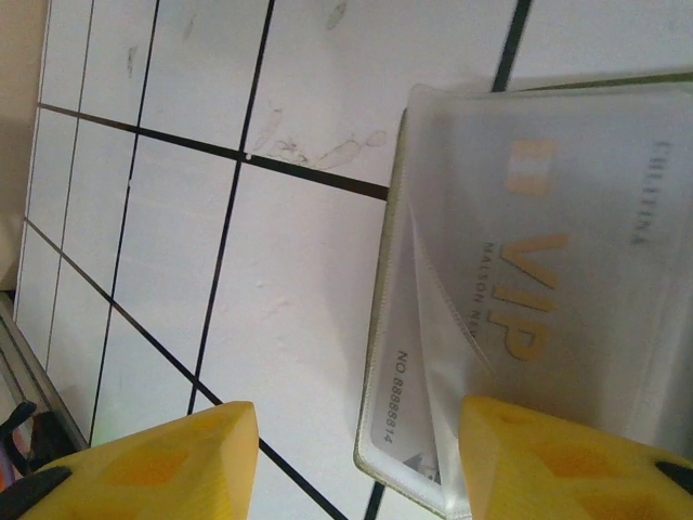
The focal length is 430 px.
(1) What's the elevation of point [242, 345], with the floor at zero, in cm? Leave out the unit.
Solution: 0.0
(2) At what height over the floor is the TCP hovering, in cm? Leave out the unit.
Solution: 2.9
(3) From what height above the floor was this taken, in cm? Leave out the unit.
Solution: 10.1
